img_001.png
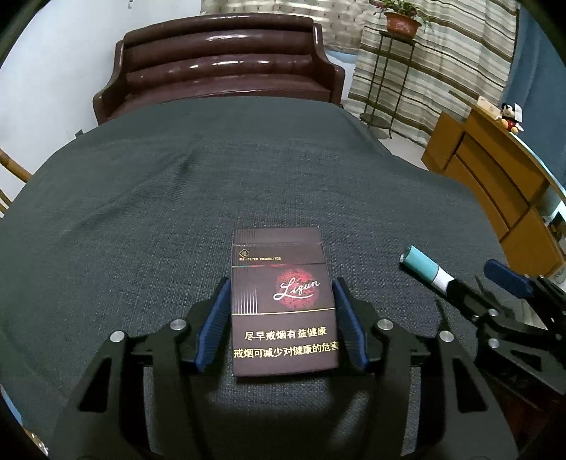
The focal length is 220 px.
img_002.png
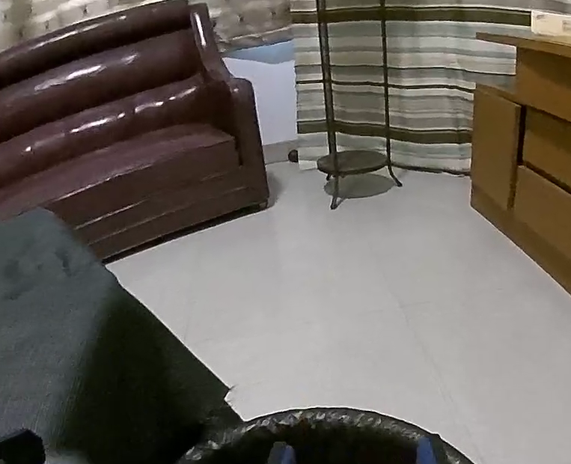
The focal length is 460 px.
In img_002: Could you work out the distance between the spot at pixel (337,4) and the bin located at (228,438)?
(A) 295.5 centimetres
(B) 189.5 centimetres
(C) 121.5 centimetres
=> B
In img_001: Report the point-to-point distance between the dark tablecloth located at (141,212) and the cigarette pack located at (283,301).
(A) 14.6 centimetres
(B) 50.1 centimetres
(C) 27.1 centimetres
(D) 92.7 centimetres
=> A
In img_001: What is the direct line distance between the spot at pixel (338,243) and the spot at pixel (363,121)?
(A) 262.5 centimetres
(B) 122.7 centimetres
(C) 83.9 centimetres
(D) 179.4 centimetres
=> D
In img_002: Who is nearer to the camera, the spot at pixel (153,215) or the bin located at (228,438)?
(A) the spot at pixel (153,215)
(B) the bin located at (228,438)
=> B
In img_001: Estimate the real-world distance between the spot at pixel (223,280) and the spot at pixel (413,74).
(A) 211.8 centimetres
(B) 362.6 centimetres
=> A
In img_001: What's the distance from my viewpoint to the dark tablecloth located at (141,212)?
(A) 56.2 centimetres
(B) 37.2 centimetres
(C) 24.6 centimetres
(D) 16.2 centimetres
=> D
